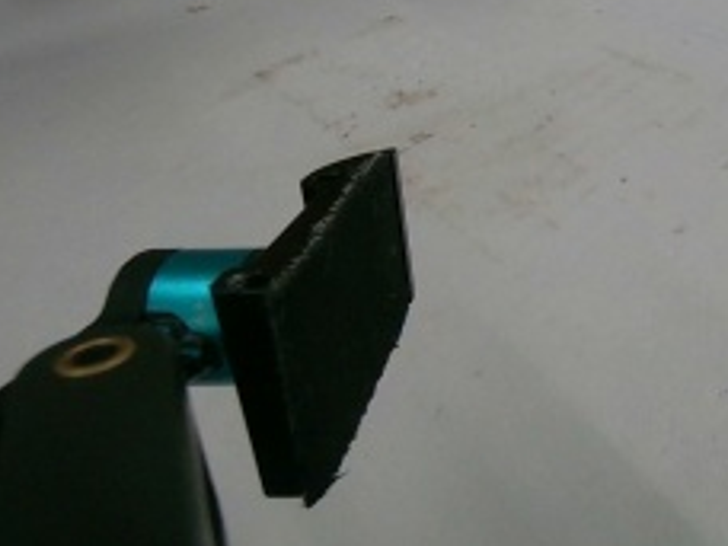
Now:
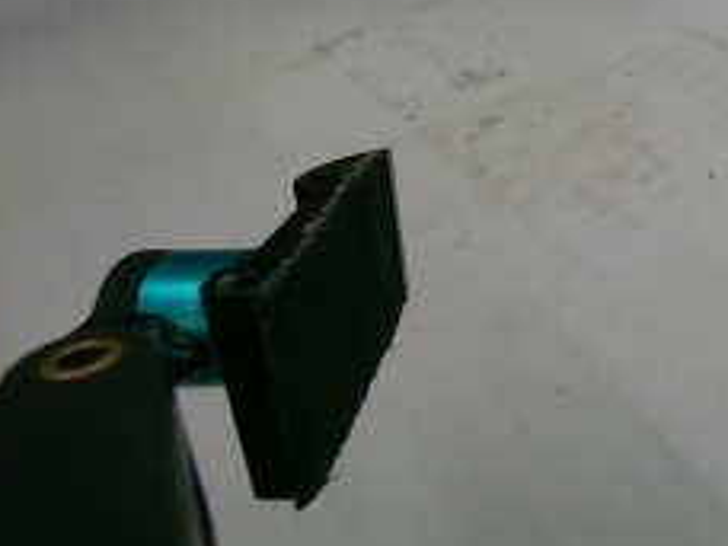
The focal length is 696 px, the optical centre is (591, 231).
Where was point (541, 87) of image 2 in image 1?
[469, 105]
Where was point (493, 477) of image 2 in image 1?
[414, 453]
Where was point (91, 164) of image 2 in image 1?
[32, 187]
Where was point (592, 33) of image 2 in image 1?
[519, 55]
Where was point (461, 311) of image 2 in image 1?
hidden
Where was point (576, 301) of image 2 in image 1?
[495, 295]
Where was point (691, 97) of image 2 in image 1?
[608, 110]
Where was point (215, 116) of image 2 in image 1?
[157, 139]
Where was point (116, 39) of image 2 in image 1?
[59, 70]
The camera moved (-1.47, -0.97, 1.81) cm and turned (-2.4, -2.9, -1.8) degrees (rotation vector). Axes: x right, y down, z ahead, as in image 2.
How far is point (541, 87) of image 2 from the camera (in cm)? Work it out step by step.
In image 1: (469, 105)
Lens distortion: small
With the camera's turn undone = (469, 105) rotated by (2.4, 2.9, 1.8) degrees = (509, 72)
Parallax in x = 509 − 541 = -32 px
Pixels from centre = 509 − 591 = -82 px
Depth = (focal length × move right − pixels from centre × move ahead) / parallax = (696 × (-1.47) − (-82) × 1.81) / (-32) = (-1023.12 − (-148.42)) / (-32) = -874.7 / (-32) = 27.3 cm
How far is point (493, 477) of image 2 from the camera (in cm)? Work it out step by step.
In image 1: (414, 453)
Lens distortion: small
With the camera's turn undone = (414, 453) rotated by (2.4, 2.9, 1.8) degrees = (447, 414)
Parallax in y = 414 − 477 = -63 px
Pixels from centre = 414 − 231 = 183 px
Depth = (focal length × move down − pixels from centre × move ahead) / parallax = (696 × (-0.97) − 183 × 1.81) / (-63) = (-675.12 − 331.23) / (-63) = -1006.35 / (-63) = 16.0 cm
